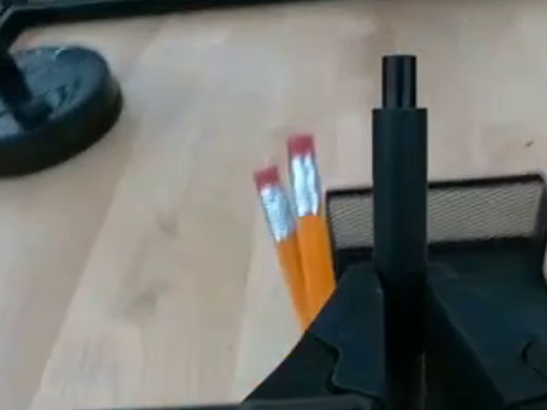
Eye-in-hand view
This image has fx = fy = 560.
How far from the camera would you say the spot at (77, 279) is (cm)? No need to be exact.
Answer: 33 centimetres
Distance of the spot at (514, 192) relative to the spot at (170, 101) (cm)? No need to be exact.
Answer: 27 centimetres
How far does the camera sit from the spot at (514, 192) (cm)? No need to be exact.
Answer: 25 centimetres
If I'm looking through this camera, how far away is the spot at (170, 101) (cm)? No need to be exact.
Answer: 43 centimetres
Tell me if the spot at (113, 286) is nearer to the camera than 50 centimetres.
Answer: Yes
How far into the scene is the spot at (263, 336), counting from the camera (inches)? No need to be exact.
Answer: 11 inches
